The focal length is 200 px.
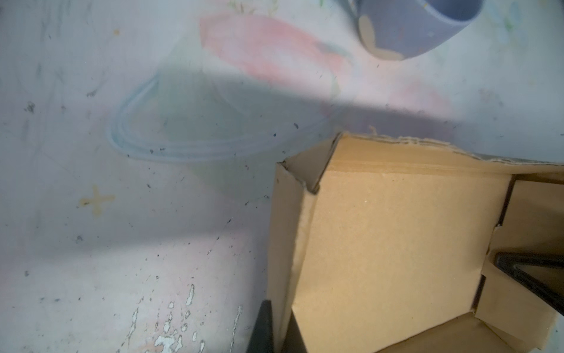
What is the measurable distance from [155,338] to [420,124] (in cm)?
37.4

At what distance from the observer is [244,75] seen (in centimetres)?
21.6

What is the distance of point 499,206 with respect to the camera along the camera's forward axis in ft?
0.669

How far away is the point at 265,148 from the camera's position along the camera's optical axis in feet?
0.685

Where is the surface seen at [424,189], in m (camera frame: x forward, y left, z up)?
(0.165, -0.114, -0.011)

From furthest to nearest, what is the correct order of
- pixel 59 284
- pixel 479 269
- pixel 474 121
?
pixel 474 121 → pixel 479 269 → pixel 59 284

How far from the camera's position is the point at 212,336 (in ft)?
0.541

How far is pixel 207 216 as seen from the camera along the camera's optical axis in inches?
7.09

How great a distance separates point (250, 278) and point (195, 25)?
0.796 ft

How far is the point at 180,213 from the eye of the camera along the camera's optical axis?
0.570 feet

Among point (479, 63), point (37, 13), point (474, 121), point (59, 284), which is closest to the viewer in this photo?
point (59, 284)

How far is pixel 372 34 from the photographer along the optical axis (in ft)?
0.807

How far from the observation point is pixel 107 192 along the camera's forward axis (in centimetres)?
16.0

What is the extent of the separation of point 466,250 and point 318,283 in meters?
0.167

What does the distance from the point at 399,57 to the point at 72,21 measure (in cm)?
33.8

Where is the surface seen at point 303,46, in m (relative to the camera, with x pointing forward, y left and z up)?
(0.246, -0.024, 0.143)

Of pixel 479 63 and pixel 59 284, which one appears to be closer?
pixel 59 284

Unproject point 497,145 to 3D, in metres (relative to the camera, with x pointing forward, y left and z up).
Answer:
(0.332, -0.340, 0.046)

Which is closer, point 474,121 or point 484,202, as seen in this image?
point 484,202

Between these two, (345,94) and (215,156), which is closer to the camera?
(215,156)

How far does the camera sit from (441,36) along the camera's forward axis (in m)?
0.218

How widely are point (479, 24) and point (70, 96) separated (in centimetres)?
57.8

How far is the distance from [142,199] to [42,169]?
7.4 centimetres
